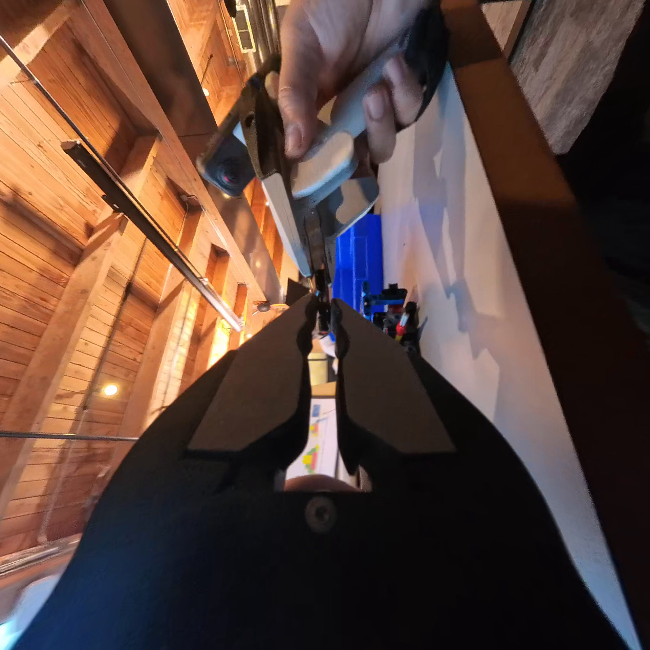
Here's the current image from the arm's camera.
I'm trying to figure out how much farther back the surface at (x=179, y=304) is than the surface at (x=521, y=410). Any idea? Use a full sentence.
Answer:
Behind the surface at (x=521, y=410), at a greater camera distance, sits the surface at (x=179, y=304), by 3.91 metres.
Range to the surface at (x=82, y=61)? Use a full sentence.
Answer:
The distance from the camera to the surface at (x=82, y=61) comes out to 2.88 metres.
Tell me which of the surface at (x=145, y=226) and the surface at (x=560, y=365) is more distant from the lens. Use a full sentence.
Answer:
Comparing the surface at (x=145, y=226) with the surface at (x=560, y=365), the object at greater depth is the surface at (x=145, y=226).
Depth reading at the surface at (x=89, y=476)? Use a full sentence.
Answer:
Seen from the camera, the surface at (x=89, y=476) lies at a depth of 2.87 metres.
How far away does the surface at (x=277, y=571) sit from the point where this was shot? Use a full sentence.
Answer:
The estimated depth of the surface at (x=277, y=571) from the camera is 0.04 metres.
